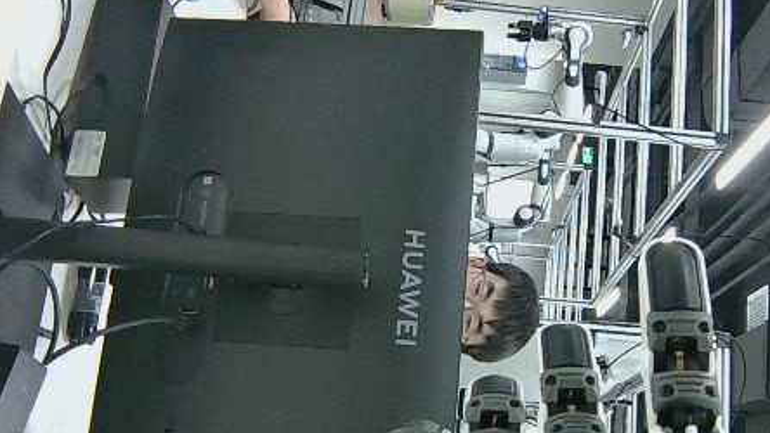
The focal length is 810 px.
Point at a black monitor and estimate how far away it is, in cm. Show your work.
Location: (241, 418)
Edges: (114, 285), (460, 328)
Size in pixels = √((460 - 114)² + (328 - 285)²) = 349 px
Actual size ≈ 31.8 cm
Depth = focal length × actual size / size in pixels = 810 × 31.8 / 349 = 73.8 cm
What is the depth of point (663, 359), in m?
0.228
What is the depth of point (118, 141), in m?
0.787
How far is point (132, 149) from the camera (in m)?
0.786
